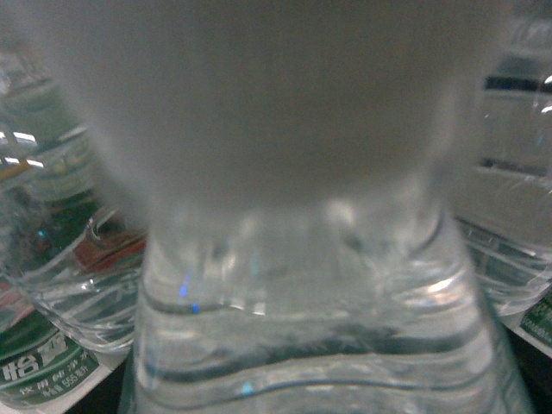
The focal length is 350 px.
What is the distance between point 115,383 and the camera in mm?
72

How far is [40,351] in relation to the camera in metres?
0.14
